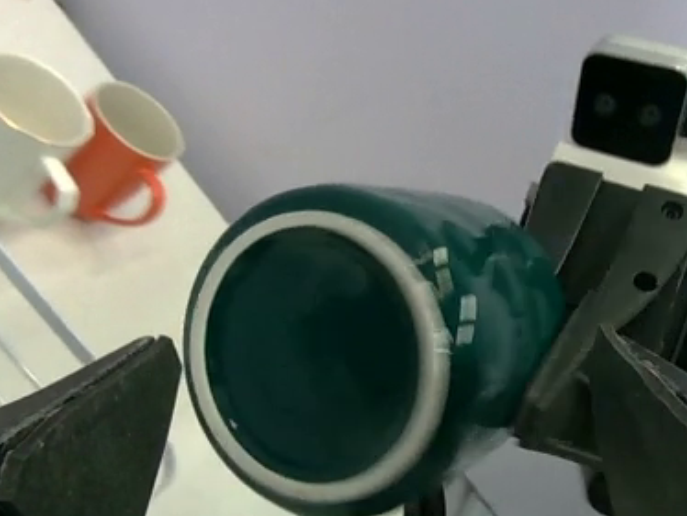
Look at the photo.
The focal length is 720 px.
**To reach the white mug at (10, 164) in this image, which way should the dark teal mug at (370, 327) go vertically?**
up

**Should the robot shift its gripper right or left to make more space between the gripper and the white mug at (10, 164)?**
right

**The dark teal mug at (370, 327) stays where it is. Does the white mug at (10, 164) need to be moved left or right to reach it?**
right

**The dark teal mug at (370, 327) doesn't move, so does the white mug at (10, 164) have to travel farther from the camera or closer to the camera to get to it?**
closer

